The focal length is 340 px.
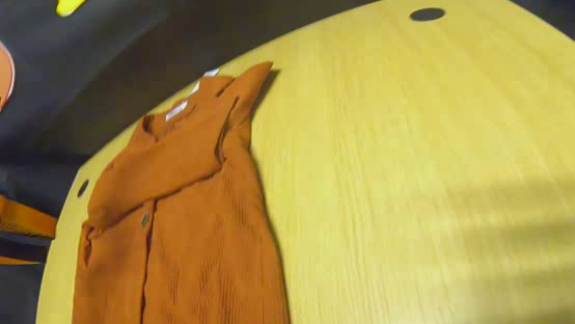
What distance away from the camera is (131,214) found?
1.505 feet

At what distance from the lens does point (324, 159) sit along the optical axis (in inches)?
12.82

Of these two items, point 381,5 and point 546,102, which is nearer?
point 546,102

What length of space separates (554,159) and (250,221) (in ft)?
0.893

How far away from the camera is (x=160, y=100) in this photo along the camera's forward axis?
29.41 inches

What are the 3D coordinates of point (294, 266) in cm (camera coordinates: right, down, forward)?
(0.4, 9.5, 25.9)

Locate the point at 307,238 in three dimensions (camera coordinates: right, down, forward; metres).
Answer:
(0.016, 0.072, 0.271)

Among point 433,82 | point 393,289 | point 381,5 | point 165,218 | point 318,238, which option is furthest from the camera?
point 381,5

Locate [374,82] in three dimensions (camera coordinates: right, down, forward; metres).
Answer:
(0.095, -0.109, 0.375)

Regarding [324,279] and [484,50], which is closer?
[324,279]

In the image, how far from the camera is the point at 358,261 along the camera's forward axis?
0.230 meters

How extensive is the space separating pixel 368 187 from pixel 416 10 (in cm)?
40.1

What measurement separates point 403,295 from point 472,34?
14.85 inches

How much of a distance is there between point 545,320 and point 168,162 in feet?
1.556

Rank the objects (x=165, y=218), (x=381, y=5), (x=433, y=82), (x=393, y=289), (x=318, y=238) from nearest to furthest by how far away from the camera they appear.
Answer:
1. (x=393, y=289)
2. (x=318, y=238)
3. (x=433, y=82)
4. (x=165, y=218)
5. (x=381, y=5)

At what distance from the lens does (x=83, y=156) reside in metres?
0.857

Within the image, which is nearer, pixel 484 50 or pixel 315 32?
pixel 484 50

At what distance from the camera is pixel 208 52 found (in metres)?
0.648

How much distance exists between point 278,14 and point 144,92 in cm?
34.5

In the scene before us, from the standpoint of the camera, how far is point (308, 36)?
579mm

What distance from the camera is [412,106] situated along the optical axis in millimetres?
314

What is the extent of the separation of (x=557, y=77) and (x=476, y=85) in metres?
0.090

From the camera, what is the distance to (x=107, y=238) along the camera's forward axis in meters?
0.480
